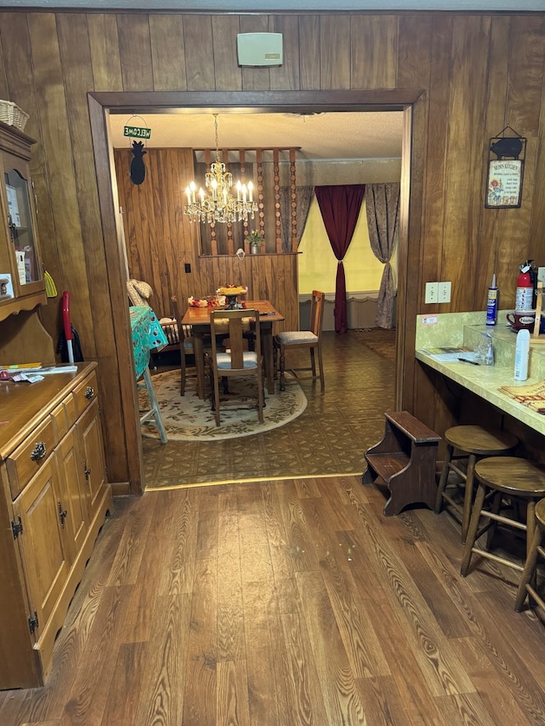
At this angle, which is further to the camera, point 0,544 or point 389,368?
point 389,368

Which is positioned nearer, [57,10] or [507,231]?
[57,10]

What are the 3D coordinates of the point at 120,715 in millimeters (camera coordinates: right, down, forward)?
(-475, 1096, 1499)

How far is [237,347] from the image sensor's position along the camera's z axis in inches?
151

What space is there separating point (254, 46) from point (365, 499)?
2.40 m

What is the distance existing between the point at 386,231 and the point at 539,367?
558 cm

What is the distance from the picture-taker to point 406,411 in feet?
9.51

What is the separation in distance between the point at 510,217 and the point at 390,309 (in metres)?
4.72

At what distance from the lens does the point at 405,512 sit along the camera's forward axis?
2.56 meters

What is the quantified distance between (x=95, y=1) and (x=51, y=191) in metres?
0.87

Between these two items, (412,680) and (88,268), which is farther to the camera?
(88,268)

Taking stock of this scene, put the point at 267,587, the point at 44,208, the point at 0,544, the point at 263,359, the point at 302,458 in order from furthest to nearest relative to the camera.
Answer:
the point at 263,359
the point at 302,458
the point at 44,208
the point at 267,587
the point at 0,544

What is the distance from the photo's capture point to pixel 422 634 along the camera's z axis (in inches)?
69.5

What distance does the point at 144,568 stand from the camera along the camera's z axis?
85.6 inches

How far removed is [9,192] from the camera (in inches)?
81.8

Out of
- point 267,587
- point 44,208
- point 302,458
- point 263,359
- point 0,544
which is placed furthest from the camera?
point 263,359

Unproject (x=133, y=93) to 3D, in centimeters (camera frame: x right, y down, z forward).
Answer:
(-68, -131, 233)

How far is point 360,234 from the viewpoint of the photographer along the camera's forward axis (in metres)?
7.36

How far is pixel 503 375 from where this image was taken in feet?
7.44

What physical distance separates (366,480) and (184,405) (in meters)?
2.05

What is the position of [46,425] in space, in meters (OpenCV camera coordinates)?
(-0.82, 0.23, 1.75)

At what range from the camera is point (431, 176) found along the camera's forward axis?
2590mm

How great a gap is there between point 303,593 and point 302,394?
2.67 meters
